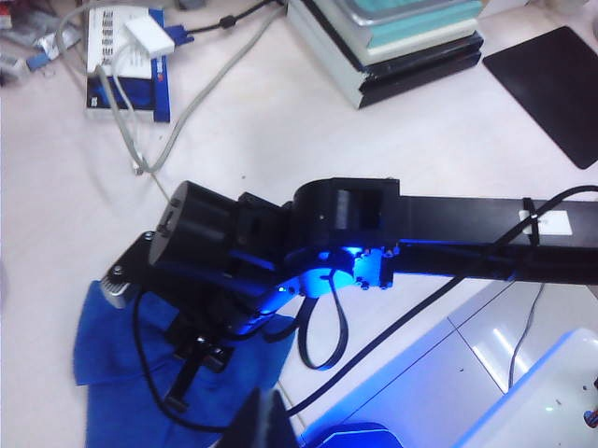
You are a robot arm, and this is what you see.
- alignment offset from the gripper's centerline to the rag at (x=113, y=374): left 17.6 cm / down 24.1 cm
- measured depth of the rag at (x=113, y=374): 40.4 cm
